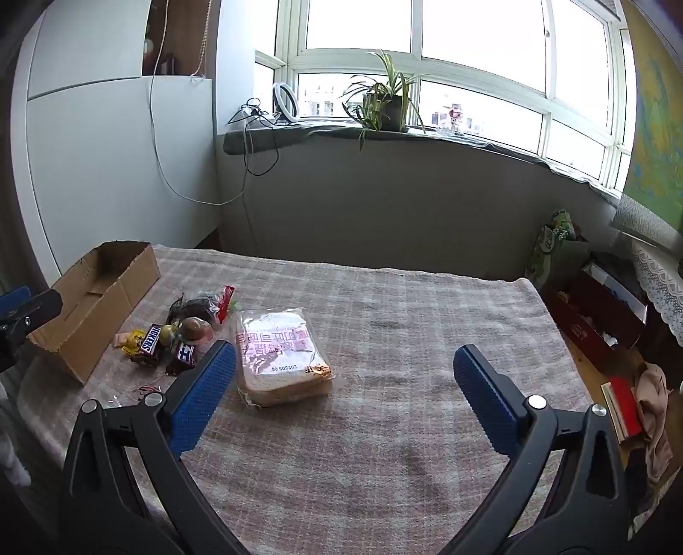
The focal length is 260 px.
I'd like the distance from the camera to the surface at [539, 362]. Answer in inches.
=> 9.9 in
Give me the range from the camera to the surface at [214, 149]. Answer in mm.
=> 722 mm
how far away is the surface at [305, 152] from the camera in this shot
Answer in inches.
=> 27.8 in
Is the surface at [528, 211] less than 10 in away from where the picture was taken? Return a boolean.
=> false
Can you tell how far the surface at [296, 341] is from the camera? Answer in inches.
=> 9.8 in
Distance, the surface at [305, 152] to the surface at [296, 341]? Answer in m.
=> 0.617 m
